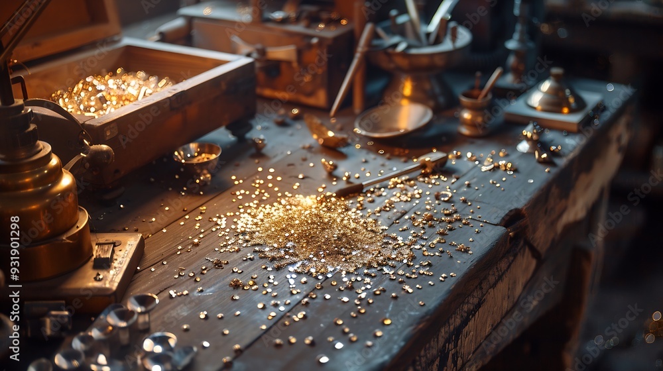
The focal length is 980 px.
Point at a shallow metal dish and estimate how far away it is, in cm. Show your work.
Pixel: (392, 120)
Opposite edges: (355, 126), (432, 112)
Size in pixels = sqrt((432 - 355)^2 + (126 - 112)^2) = 78 px
Actual size: about 10.1 cm
Depth = focal length * actual size / size in pixels = 980 * 10.1 / 78 = 126.9 cm
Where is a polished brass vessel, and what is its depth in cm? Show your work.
Pixel: (555, 95)
Opposite edges: (533, 90), (586, 104)
Size in pixels = sqrt((586 - 533)^2 + (104 - 90)^2) = 55 px
Actual size: about 7.1 cm
Depth = focal length * actual size / size in pixels = 980 * 7.1 / 55 = 126.5 cm
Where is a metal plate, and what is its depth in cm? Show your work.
Pixel: (551, 117)
Opposite edges: (504, 116), (596, 108)
Size in pixels = sqrt((596 - 504)^2 + (116 - 108)^2) = 92 px
Actual size: about 11.9 cm
Depth = focal length * actual size / size in pixels = 980 * 11.9 / 92 = 126.8 cm
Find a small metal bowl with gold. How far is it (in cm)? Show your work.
Pixel: (199, 159)
Opposite edges: (175, 150), (217, 167)
Size in pixels = sqrt((217 - 175)^2 + (167 - 150)^2) = 45 px
Actual size: about 5.4 cm
Depth = focal length * actual size / size in pixels = 980 * 5.4 / 45 = 117.6 cm
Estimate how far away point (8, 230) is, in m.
0.89
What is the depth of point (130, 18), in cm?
163.5
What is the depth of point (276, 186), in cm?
111.8
